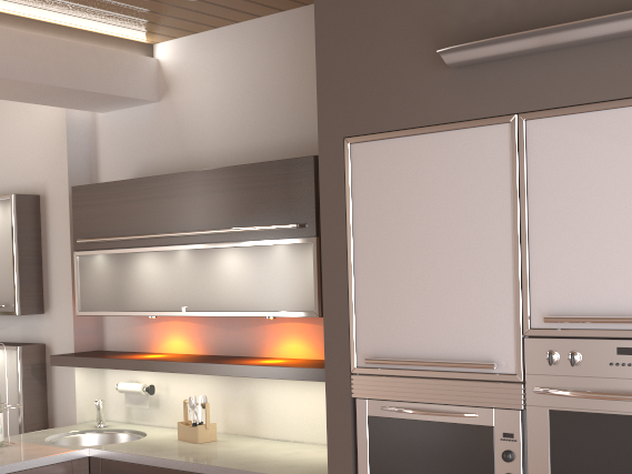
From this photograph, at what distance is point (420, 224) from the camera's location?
3.06 metres

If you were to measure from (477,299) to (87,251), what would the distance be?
2.12m

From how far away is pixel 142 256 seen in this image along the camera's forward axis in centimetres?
421

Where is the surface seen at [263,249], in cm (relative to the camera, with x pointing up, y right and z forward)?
(-5, -20, 380)

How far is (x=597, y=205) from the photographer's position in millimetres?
2734

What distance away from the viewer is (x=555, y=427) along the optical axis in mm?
2781

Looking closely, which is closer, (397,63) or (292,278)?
(397,63)

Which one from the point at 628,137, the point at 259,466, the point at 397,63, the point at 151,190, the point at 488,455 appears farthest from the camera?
the point at 151,190

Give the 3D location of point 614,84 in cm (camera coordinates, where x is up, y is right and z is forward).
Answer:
(40, 79, 271)

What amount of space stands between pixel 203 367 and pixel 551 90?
1.88 meters

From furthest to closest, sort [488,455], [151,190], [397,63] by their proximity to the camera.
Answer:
[151,190] > [397,63] > [488,455]

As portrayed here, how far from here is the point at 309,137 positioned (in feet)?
13.3

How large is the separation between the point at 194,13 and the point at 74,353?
67.7 inches

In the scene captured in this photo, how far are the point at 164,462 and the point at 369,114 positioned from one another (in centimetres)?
159

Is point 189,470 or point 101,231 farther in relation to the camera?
point 101,231

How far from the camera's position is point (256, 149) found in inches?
167

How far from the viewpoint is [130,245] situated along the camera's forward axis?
425 centimetres

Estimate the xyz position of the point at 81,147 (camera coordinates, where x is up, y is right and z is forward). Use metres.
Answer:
(0.45, -1.16, 4.84)

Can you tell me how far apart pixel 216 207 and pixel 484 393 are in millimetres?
1485

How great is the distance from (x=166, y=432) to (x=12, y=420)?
0.90 meters

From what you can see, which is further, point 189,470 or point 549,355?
point 189,470

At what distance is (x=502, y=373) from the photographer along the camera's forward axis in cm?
289

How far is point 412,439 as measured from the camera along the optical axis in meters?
3.06
